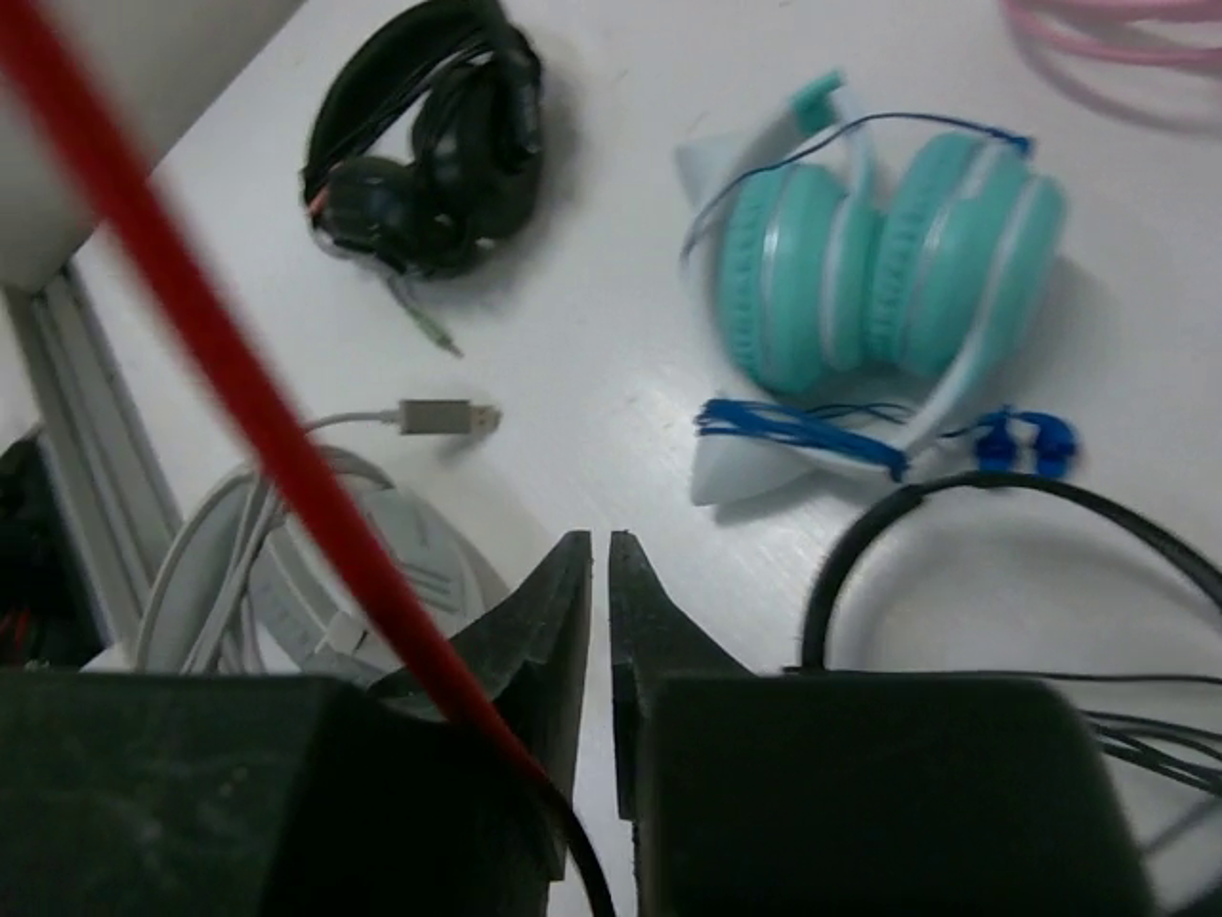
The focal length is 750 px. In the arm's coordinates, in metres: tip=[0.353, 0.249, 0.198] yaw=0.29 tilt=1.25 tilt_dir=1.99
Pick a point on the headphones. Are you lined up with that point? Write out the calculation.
Headphones: at (417, 218)
Spot straight below the gripper: (774, 642)
Offset right in the image ≈ -0.151 m
Offset up in the image ≈ 0.201 m
Image right, in the arm's axes = (cos(yaw), sin(yaw)) = (cos(0.29), sin(0.29)) = (0.958, 0.286)
Image up, in the arm's axes = (-sin(yaw), cos(yaw)) = (-0.286, 0.958)
Move = offset right × image right + offset up × image up = -0.151 × (0.958, 0.286) + 0.201 × (-0.286, 0.958) = (-0.202, 0.149) m
Goal = tip + move = (0.353, 0.249) + (-0.202, 0.149) = (0.151, 0.398) m
Distance to move = √((-0.202)² + 0.149²) = 0.251 m
Lined up (within 0.02 m)? 0.251 ≥ 0.02, so no
